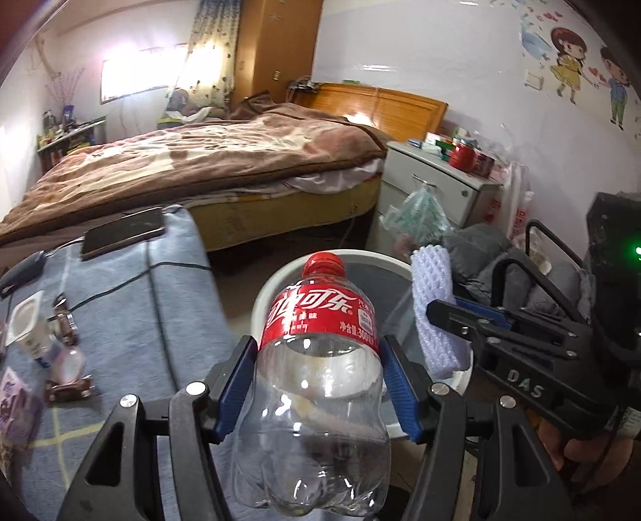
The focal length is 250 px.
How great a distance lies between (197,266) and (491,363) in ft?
1.01

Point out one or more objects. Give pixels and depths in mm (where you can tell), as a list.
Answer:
- purple carton [16,408]
- brown blanket [192,160]: 764 mm
- white yogurt cup [28,321]
- crumpled brown wrapper [67,388]
- dark phone [124,233]: 295 mm
- empty clear plastic bottle [316,408]

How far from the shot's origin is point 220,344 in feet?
0.66

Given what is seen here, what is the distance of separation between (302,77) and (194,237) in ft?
7.13

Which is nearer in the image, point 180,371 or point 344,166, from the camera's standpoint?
point 180,371

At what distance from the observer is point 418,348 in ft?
1.05

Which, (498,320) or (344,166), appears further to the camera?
(344,166)

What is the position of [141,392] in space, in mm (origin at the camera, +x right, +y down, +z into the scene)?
(-148, 97, 153)

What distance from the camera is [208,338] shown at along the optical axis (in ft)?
0.66

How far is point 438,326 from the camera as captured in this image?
0.498 feet

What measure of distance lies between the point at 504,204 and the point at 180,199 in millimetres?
1123

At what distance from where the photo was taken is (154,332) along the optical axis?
0.20 metres

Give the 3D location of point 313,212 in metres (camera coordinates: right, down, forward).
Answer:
(-0.014, -0.228, 0.860)

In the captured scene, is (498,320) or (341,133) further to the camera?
(341,133)

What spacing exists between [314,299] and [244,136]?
138.9cm

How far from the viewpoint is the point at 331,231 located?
3.899ft

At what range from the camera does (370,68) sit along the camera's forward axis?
1201mm

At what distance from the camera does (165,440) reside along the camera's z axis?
0.425ft
